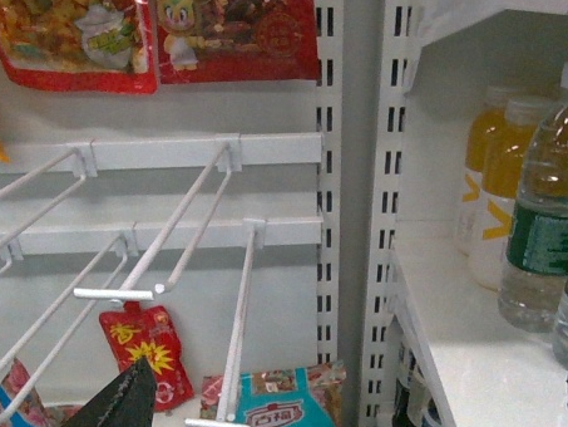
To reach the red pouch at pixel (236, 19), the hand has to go left.
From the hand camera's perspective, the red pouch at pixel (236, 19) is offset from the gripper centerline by 1.3 inches up.
